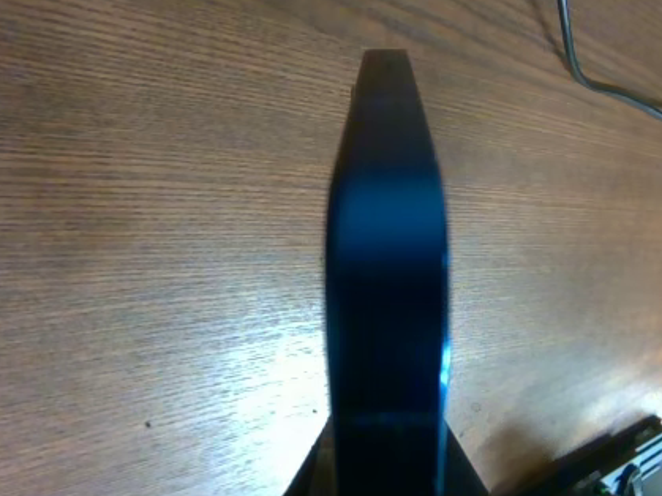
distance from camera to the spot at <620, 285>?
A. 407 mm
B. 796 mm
A. 407 mm

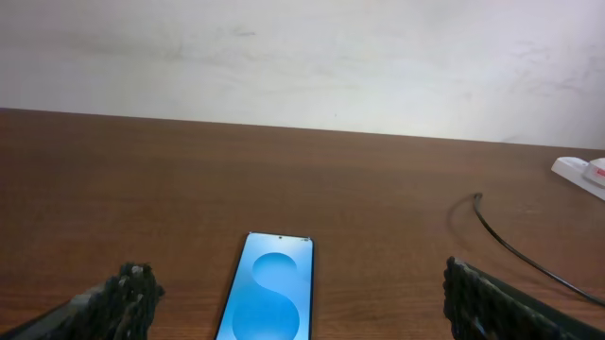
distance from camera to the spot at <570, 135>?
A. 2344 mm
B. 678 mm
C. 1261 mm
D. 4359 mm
B. 678 mm

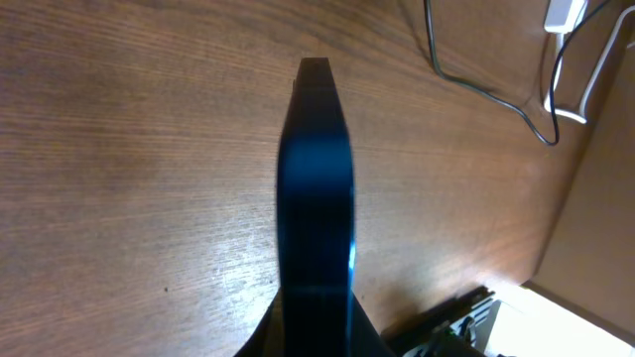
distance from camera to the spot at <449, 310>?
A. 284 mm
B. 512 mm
B. 512 mm

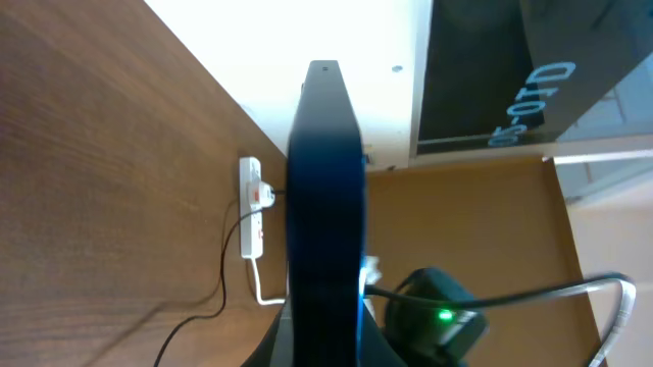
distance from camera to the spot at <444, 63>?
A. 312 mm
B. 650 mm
B. 650 mm

